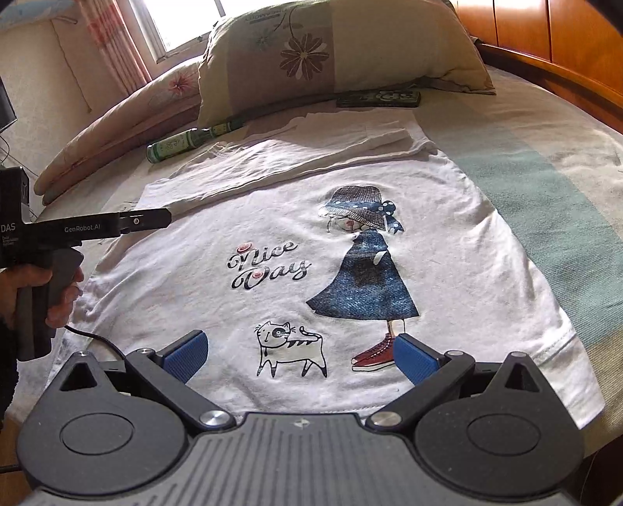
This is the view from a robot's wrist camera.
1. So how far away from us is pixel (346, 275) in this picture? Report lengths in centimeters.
21
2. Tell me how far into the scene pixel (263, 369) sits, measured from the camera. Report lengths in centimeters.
18
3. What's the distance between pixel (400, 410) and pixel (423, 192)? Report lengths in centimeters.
24
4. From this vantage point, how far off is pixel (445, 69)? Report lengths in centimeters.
43
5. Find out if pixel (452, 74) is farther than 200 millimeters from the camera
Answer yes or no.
yes
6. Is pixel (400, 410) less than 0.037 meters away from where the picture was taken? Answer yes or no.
no
